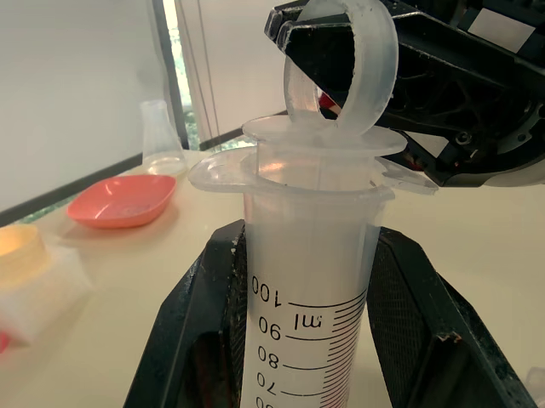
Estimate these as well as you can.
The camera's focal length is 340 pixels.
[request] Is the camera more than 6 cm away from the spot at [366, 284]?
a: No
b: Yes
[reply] b
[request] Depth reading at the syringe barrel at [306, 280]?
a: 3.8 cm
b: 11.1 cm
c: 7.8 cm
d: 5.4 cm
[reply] c
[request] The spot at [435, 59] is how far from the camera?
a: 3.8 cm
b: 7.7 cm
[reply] b
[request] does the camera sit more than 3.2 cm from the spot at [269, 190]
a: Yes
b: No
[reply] a
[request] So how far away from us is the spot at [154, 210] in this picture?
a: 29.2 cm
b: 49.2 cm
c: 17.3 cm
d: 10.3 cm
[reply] b
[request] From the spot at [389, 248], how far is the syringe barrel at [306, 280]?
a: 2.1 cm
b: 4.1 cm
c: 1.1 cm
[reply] a
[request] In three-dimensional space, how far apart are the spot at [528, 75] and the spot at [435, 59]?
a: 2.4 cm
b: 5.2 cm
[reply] a
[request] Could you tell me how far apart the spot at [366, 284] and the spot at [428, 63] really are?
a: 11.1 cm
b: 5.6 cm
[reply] b
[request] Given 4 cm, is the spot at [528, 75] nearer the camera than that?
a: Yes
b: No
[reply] b
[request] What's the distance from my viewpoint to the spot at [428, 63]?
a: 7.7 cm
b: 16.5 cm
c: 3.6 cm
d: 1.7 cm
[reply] a
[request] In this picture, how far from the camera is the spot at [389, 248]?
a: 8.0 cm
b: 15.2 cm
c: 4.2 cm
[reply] a
